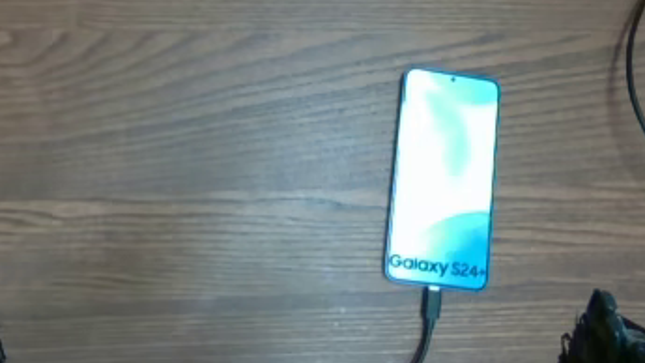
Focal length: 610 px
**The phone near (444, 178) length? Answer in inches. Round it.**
6 in

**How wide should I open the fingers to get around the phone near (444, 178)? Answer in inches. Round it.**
3 in

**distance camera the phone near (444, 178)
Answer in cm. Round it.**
45 cm

